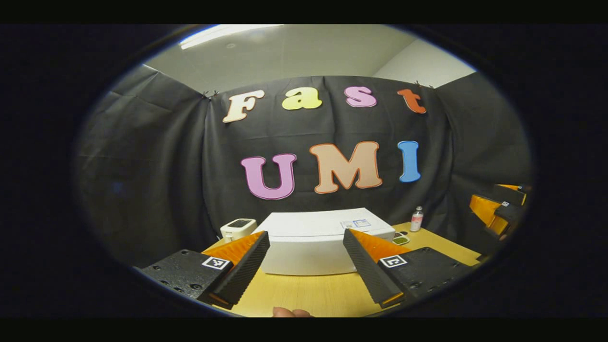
- Between the point at (258, 80) and the point at (216, 182), which is nearer the lens?
- The point at (216, 182).
- What's the range from the camera to the point at (404, 195)? Round it.
- Approx. 68 centimeters.
- Report the depth value at the point at (314, 135). Round it.
- Approx. 71 centimeters.
- depth from camera for the point at (333, 188)
Round it.
- Approx. 69 centimeters.
- Where along the depth axis is the point at (406, 146), counting from the camera? Round it.
- Approx. 67 centimeters.
- What's the distance from my viewpoint to the point at (351, 153)? Round it.
- Approx. 69 centimeters.
- Roughly how far is the point at (216, 182) from the point at (314, 135) in the actual scene? Round it.
- Approx. 59 centimeters.
